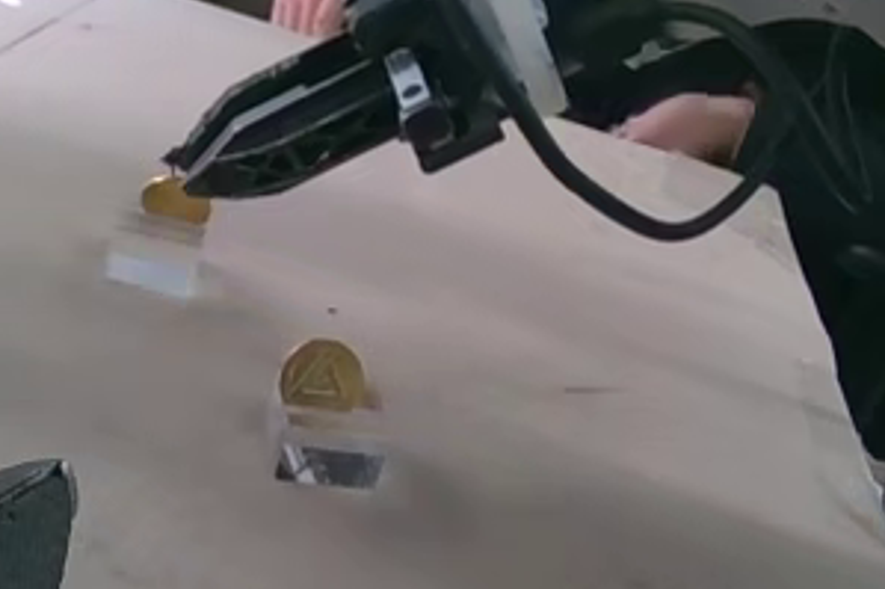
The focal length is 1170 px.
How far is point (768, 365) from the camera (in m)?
0.451
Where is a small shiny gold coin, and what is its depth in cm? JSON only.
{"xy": [321, 377], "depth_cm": 32.9}
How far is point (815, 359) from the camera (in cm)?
47.1
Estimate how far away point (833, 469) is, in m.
0.395
